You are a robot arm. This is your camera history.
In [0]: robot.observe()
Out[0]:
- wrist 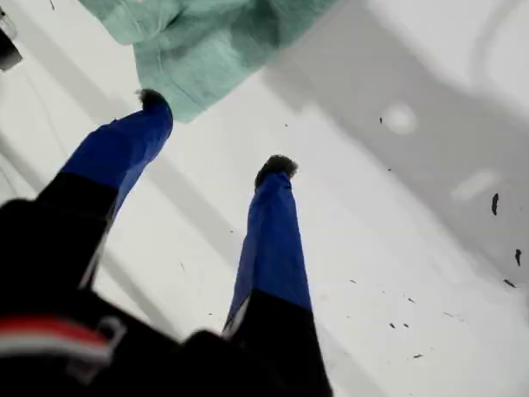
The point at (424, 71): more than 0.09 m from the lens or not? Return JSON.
{"value": true}
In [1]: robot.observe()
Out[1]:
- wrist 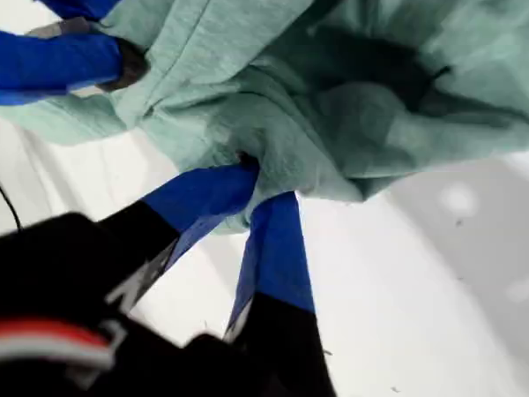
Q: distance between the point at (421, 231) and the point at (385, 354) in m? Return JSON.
{"value_m": 0.087}
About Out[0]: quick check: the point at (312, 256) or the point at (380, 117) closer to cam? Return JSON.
{"value": "point at (380, 117)"}
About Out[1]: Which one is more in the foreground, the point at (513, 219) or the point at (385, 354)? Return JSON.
{"value": "point at (513, 219)"}
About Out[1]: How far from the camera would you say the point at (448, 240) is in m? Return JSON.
{"value_m": 0.212}
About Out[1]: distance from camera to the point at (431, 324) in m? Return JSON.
{"value_m": 0.235}
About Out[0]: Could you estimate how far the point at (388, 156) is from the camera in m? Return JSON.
{"value_m": 0.222}
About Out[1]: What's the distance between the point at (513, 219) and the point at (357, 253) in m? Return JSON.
{"value_m": 0.081}
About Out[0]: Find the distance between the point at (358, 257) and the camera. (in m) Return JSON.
{"value_m": 0.264}
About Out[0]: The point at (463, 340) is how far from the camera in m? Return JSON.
{"value_m": 0.254}
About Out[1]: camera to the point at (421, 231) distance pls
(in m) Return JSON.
{"value_m": 0.219}
